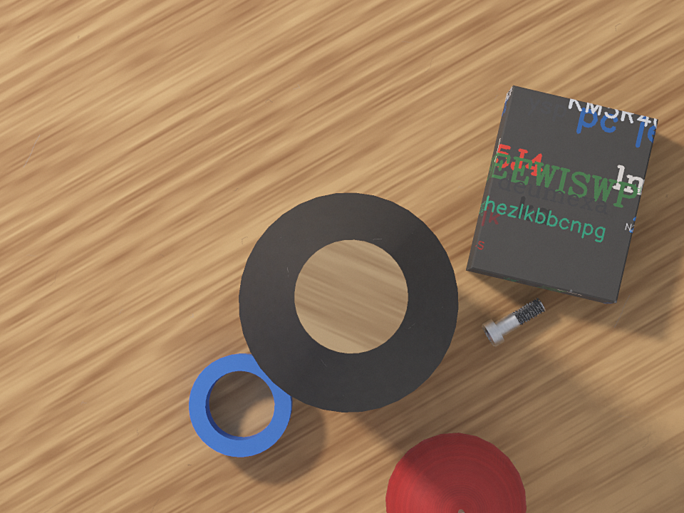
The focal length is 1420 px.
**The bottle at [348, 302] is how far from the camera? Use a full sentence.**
Looking through the camera, the bottle at [348, 302] is about 0.374 metres away.

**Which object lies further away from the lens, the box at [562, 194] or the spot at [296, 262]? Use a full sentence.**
For the box at [562, 194] versus the spot at [296, 262], the deeper object is the box at [562, 194].

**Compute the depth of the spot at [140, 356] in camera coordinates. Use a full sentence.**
Measured from the camera, the spot at [140, 356] is 0.673 metres away.

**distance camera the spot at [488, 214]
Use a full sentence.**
The spot at [488, 214] lies at roughly 0.650 metres from the camera.

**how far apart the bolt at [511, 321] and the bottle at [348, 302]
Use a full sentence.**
The segment joining the bolt at [511, 321] and the bottle at [348, 302] has a length of 0.301 metres.

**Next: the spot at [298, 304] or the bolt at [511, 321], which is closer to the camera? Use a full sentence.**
The nearer to the camera, of the spot at [298, 304] and the bolt at [511, 321], is the spot at [298, 304].

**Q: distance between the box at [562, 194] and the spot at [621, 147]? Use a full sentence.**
The estimated distance from the spot at [621, 147] to the box at [562, 194] is 0.035 metres.

